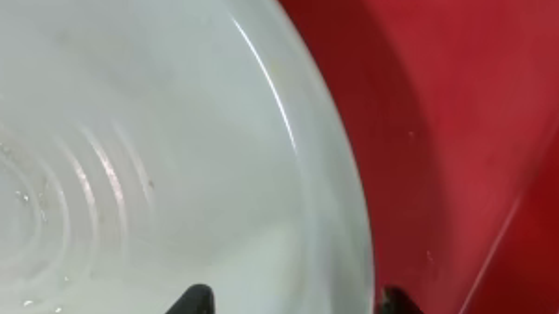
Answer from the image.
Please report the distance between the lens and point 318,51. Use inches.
Approx. 4.4in
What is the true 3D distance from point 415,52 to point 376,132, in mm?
Approx. 18mm
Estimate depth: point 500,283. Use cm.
Approx. 12.3cm
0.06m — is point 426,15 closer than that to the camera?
Nope
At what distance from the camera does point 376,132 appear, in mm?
Approx. 117mm
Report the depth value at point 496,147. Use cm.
Approx. 11.4cm
